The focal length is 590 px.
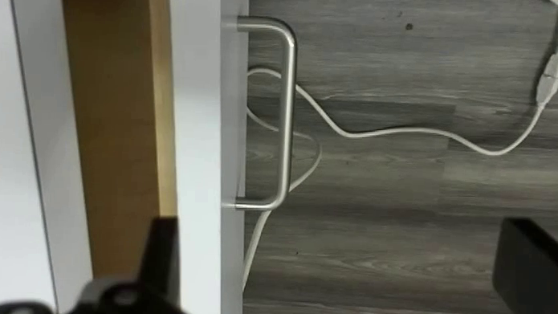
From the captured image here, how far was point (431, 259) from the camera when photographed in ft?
4.111

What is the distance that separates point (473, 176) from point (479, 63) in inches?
8.89

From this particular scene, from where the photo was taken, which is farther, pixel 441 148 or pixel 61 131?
pixel 441 148

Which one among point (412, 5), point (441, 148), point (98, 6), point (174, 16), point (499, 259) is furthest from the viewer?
point (441, 148)

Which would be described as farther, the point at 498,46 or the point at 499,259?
the point at 498,46

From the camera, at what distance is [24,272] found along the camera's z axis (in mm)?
199

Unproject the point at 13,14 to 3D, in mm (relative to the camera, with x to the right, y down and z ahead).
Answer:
(-76, -41, 163)

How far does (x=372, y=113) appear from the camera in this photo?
43.55 inches

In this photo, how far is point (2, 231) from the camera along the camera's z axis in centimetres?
19.2

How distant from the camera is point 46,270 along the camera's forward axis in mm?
198

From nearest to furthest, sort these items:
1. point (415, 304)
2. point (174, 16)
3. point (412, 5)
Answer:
1. point (174, 16)
2. point (412, 5)
3. point (415, 304)

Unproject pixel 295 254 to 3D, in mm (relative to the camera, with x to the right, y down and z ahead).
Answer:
(34, 207, 1252)

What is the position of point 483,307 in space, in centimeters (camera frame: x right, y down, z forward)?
(43.8, 32.5, 130.9)

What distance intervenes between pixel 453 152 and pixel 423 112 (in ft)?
0.341

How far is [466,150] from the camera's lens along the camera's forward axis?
3.744ft

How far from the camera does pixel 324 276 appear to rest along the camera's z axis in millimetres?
1276

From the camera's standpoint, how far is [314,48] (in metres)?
1.051

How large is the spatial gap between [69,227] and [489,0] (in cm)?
95.5

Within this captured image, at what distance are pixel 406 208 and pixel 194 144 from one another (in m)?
0.992

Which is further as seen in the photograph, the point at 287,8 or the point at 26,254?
the point at 287,8

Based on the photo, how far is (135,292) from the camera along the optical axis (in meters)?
0.114

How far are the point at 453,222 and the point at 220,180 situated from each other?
102.7 centimetres

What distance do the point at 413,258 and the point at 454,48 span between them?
44.5 cm
